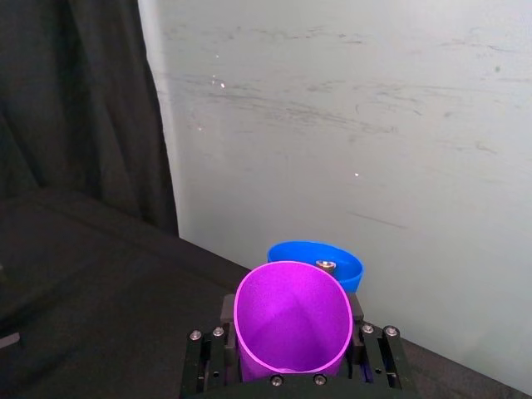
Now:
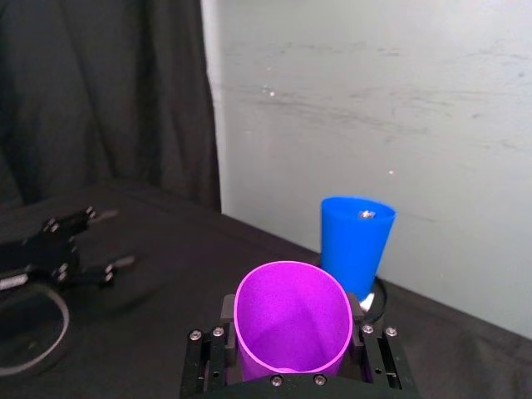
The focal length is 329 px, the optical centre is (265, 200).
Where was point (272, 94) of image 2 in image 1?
[222, 85]
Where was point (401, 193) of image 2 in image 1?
[367, 197]
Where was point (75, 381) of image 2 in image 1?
out of view
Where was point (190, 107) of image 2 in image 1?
[130, 101]
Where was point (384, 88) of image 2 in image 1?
[346, 81]
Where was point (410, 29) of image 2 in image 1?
[374, 12]
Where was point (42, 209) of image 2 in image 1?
out of view
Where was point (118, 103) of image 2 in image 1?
[36, 98]
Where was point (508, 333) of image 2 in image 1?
[489, 385]
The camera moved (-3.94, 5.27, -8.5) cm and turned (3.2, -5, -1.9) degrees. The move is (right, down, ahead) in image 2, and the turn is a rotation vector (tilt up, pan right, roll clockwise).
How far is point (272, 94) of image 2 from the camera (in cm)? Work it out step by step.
Same point in image 1: (222, 85)
Lens distortion: small
With the camera's turn undone = (222, 85) rotated by (-3.2, 5, 1.9) degrees = (255, 105)
Shift in x = 255 - 272 = -17 px
Pixels from centre = 255 - 265 = -10 px
Depth = (focal length * move right - pixels from centre * move ahead) / shift = (329 * (-3.94) - (-10) * (-8.5)) / (-17) = (-1296.26 - 85) / (-17) = -1381.26 / (-17) = 81.3 cm
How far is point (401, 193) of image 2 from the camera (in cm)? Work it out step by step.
Same point in image 1: (367, 197)
Lens distortion: small
With the camera's turn undone = (367, 197) rotated by (-3.2, 5, 1.9) degrees = (399, 220)
Shift in y = 220 - 193 = 27 px
Pixels from centre = 220 - 200 = 20 px
Depth = (focal length * move down - pixels from centre * move ahead) / shift = (329 * 5.27 - 20 * (-8.5)) / 27 = (1733.83 - (-170)) / 27 = 1903.83 / 27 = 70.5 cm
